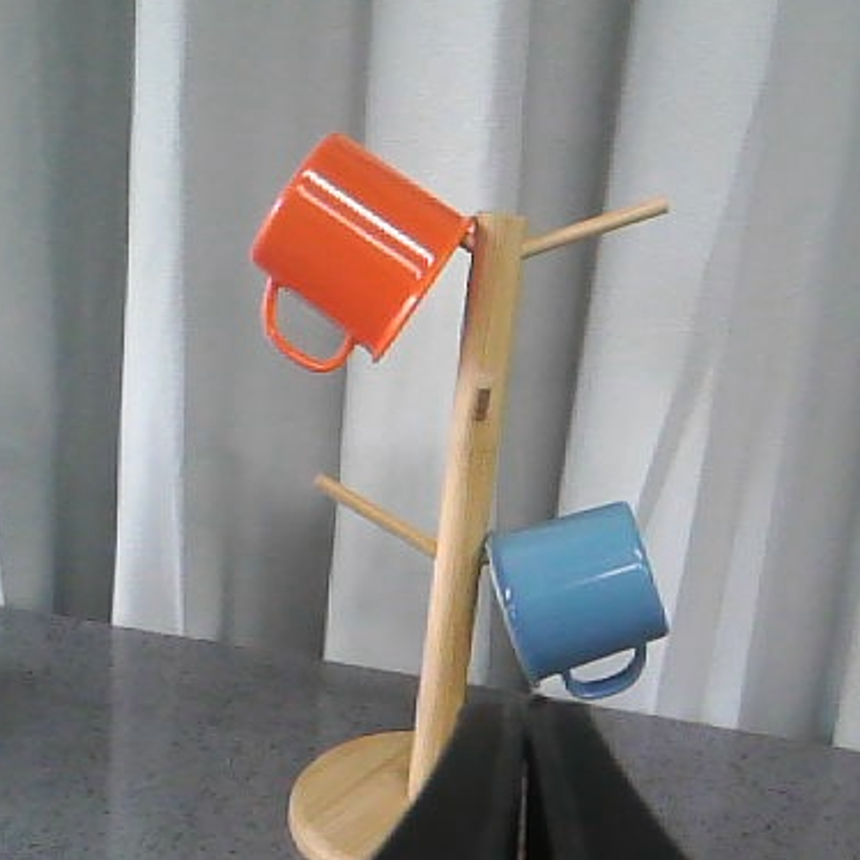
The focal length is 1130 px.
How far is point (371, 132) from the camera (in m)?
0.612
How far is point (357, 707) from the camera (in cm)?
65.5
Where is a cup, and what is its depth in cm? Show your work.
Pixel: (571, 578)
Edges: (508, 627), (653, 583)
Span in pixels = sqrt((653 - 508)^2 + (627 - 583)^2) = 152 px
True span: about 6.7 cm
Depth = focal length * true span / span in pixels = 1130 * 6.7 / 152 = 49.8 cm
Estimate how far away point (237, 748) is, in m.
0.595
